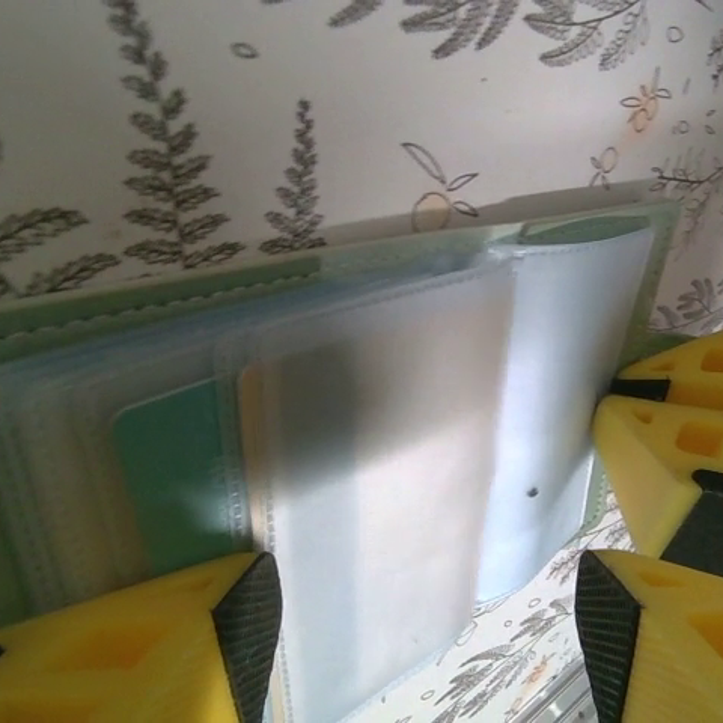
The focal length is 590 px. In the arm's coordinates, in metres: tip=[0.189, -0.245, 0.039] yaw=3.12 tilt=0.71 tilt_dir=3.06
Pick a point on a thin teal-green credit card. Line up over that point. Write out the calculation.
Thin teal-green credit card: at (178, 452)
Spot straight below the gripper: (352, 509)
Error right in the picture: about -0.027 m
Error up in the picture: about 0.025 m
Picture right, in the arm's axes = (cos(yaw), sin(yaw)) = (cos(3.12), sin(3.12)) = (-1.000, 0.022)
Picture up, in the arm's axes = (-sin(yaw), cos(yaw)) = (-0.022, -1.000)
Move = error right * picture right + error up * picture up = -0.027 * (-1.000, 0.022) + 0.025 * (-0.022, -1.000) = (0.026, -0.026) m
Target = tip + move = (0.189, -0.245) + (0.026, -0.026) = (0.215, -0.271) m
Length of the move = sqrt(0.026^2 + (-0.026)^2) = 0.037 m
Already lined up (within 0.02 m)? 0.037 >= 0.02, so no
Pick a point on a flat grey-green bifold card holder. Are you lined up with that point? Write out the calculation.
Flat grey-green bifold card holder: at (80, 309)
Spot straight below the gripper: (352, 509)
Error right in the picture: about -0.033 m
Error up in the picture: about 0.047 m
Picture right, in the arm's axes = (cos(yaw), sin(yaw)) = (cos(3.12), sin(3.12)) = (-1.000, 0.022)
Picture up, in the arm's axes = (-sin(yaw), cos(yaw)) = (-0.022, -1.000)
Move = error right * picture right + error up * picture up = -0.033 * (-1.000, 0.022) + 0.047 * (-0.022, -1.000) = (0.032, -0.048) m
Target = tip + move = (0.189, -0.245) + (0.032, -0.048) = (0.221, -0.293) m
Length of the move = sqrt(0.032^2 + (-0.048)^2) = 0.058 m
Lined up (within 0.02 m)? 0.058 >= 0.02, so no
